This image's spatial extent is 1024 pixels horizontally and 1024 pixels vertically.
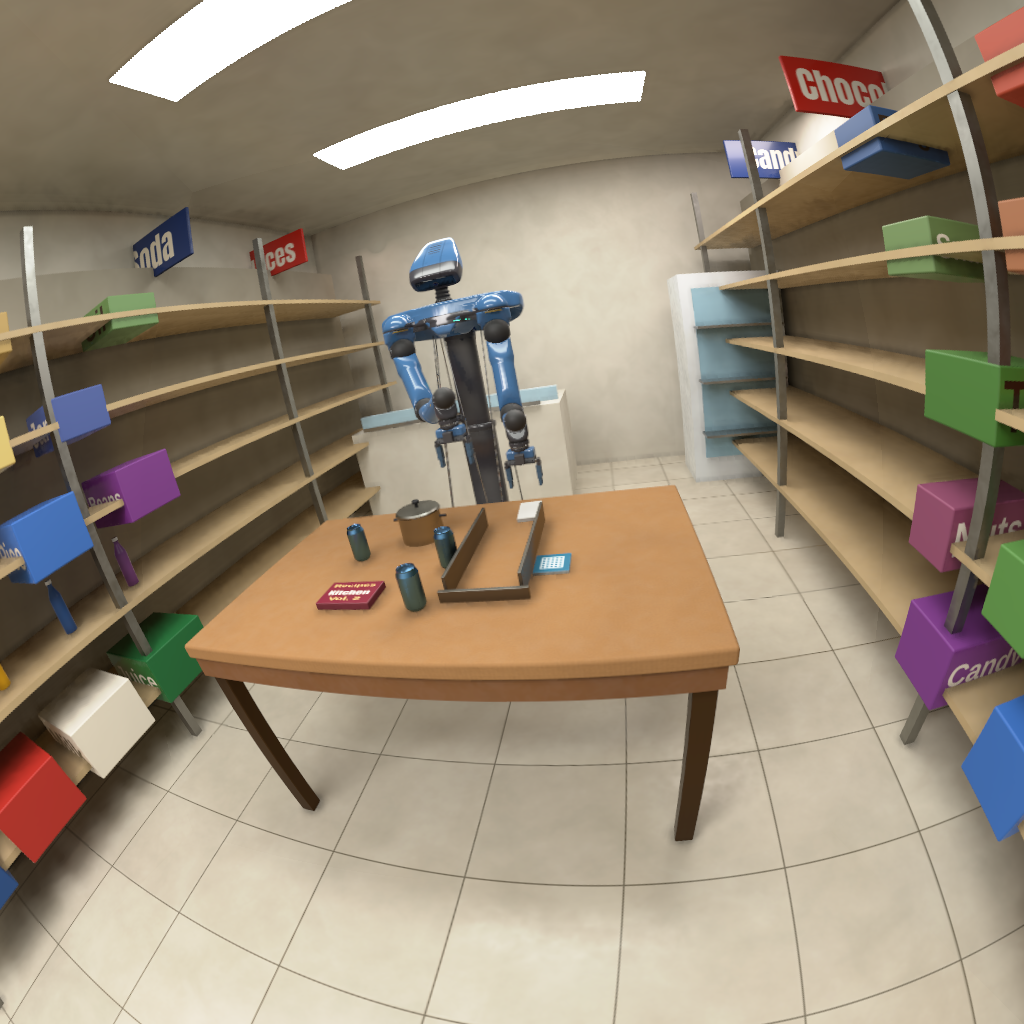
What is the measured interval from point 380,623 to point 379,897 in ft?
3.151

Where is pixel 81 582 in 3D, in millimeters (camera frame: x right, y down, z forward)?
(-2345, 384, 1800)

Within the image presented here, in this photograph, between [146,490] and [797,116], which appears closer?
[146,490]

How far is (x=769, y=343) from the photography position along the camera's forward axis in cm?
270.1

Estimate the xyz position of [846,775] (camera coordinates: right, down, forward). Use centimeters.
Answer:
(116.9, 92.1, 118.0)

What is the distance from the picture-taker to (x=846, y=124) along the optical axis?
984mm

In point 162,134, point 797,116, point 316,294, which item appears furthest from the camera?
point 316,294

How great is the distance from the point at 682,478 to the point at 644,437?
81.7 centimetres

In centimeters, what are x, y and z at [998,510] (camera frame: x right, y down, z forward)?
(152.5, -0.5, 91.8)

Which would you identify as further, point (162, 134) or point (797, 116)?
point (797, 116)

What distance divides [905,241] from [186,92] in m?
3.031

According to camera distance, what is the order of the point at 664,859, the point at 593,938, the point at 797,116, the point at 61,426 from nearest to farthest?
1. the point at 593,938
2. the point at 664,859
3. the point at 61,426
4. the point at 797,116

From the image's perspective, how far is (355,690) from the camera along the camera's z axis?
1.069 meters

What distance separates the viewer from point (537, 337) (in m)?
4.553

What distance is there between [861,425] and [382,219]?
479.0 centimetres

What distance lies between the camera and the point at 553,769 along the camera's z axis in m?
1.574

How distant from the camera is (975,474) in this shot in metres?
1.335

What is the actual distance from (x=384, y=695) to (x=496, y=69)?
3.116 meters

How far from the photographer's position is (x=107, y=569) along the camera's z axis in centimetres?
155.3

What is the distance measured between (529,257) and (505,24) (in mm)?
2820

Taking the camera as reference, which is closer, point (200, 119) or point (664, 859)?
point (664, 859)

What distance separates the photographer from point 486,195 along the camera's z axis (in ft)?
13.242

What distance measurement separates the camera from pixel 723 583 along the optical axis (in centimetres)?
247.9
